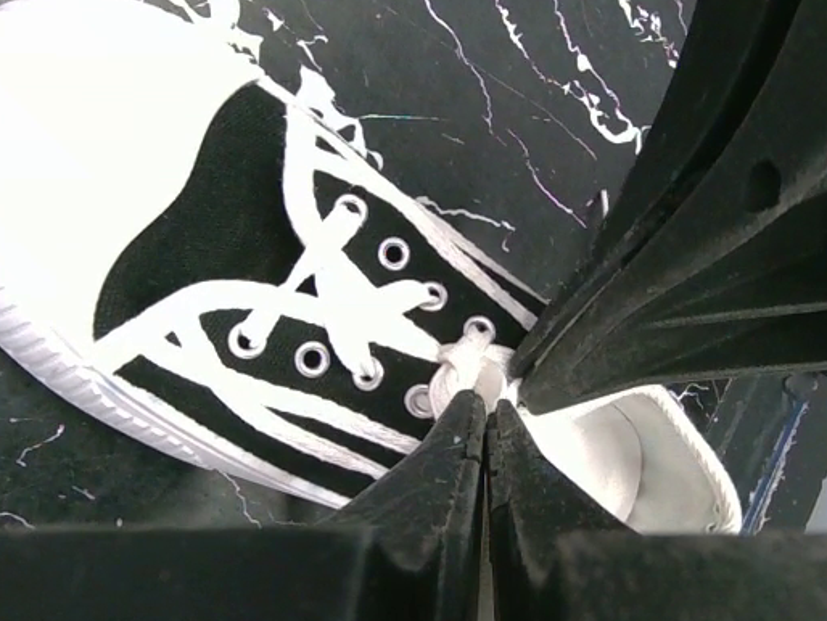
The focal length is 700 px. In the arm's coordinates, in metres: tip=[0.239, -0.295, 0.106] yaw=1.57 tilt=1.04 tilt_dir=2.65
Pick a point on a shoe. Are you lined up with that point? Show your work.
Shoe: pixel (187, 254)
Spot straight below the gripper: (409, 396)
Error right in the image ≈ -0.046 m
Error up in the image ≈ 0.034 m
Image right, in the arm's axes = (cos(yaw), sin(yaw)) = (cos(1.57), sin(1.57)) = (0.001, 1.000)
Image up, in the arm's axes = (-sin(yaw), cos(yaw)) = (-1.000, 0.001)
Move = error right × image right + error up × image up = -0.046 × (0.001, 1.000) + 0.034 × (-1.000, 0.001) = (-0.034, -0.046) m
Target = tip + move = (0.239, -0.295) + (-0.034, -0.046) = (0.205, -0.341) m
Distance to move = √((-0.034)² + (-0.046)²) = 0.057 m
Lined up (within 0.02 m)? 0.057 ≥ 0.02, so no
